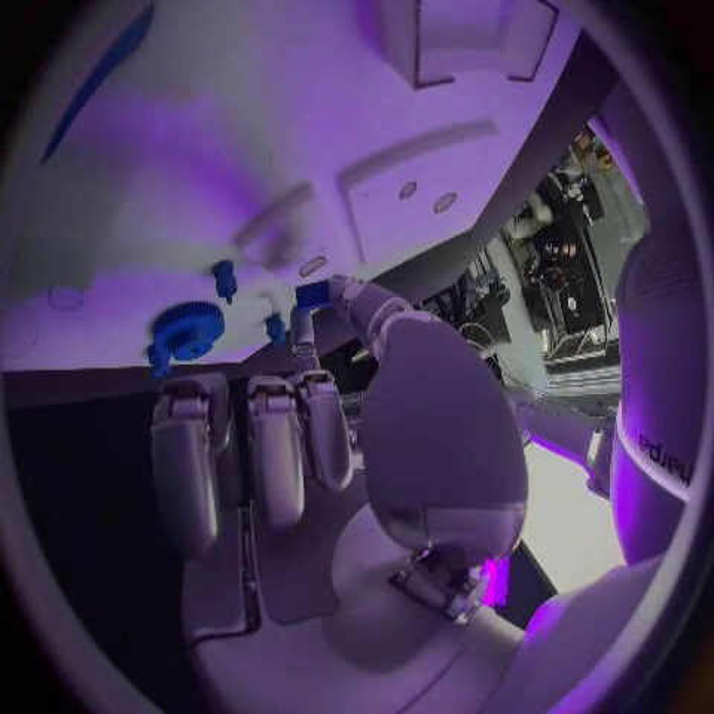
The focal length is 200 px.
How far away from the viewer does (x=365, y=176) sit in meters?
0.093

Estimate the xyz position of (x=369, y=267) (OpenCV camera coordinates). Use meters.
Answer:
(0.019, -0.080, 0.211)

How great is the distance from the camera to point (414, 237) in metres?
0.183

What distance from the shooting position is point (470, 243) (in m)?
0.289

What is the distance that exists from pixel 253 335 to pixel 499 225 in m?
0.407

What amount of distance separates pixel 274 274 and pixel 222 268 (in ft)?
0.127

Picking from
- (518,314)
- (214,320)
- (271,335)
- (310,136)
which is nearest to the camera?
(310,136)

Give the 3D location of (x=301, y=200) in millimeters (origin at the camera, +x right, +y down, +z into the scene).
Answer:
(-27, -67, 92)

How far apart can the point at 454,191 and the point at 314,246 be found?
0.118 meters

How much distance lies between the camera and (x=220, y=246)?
0.313 ft

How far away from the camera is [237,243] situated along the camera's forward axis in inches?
4.01

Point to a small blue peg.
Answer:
(225, 274)

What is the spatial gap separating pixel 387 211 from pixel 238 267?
108 mm

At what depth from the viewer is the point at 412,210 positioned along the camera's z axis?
0.136 metres

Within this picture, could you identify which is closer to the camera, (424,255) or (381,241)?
(381,241)

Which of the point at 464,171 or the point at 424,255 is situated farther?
the point at 424,255

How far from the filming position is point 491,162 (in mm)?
106

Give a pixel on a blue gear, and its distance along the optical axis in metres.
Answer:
(186, 332), 0.123 metres

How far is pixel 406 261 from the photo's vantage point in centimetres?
25.0
